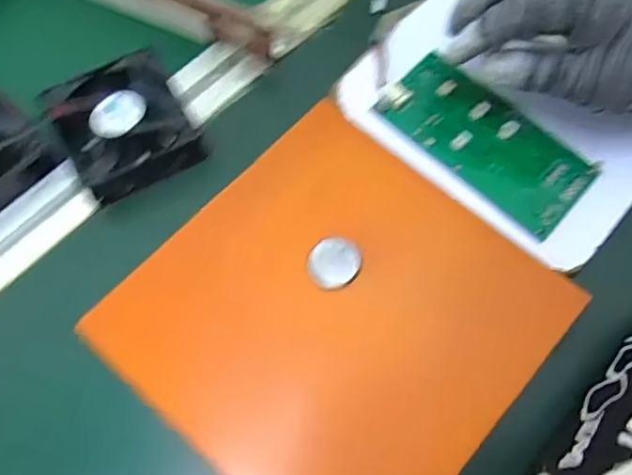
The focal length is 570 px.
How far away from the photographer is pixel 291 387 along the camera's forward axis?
0.987ft

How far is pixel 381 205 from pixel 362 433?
0.130 m

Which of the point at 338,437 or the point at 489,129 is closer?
the point at 338,437

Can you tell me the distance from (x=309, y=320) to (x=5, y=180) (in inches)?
8.15

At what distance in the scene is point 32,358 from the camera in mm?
517

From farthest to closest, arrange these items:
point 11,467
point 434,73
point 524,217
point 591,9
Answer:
point 11,467, point 434,73, point 524,217, point 591,9

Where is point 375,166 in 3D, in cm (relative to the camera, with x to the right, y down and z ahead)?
(3.6, -4.2, 34.2)

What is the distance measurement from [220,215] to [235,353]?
0.080 meters

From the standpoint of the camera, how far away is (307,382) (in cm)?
30.3

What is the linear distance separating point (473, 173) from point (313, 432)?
181mm

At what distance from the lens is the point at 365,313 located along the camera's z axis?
31.7cm

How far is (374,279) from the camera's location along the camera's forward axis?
1.057ft

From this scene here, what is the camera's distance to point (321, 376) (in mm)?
305

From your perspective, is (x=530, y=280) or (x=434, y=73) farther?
(x=434, y=73)

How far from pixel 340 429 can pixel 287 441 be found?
2.8 centimetres

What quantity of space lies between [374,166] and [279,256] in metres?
0.079

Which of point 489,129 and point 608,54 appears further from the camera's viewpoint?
point 489,129

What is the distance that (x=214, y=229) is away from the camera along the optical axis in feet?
1.070

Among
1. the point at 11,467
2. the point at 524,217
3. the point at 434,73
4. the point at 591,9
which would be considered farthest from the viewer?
the point at 11,467

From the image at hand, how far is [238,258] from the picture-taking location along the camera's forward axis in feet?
1.054

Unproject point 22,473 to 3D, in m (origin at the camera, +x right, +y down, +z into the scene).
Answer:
(-0.254, 0.204, 0.488)

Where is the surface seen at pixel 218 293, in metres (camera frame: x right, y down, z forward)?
(-0.054, 0.031, 0.313)

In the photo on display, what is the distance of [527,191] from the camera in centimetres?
34.2
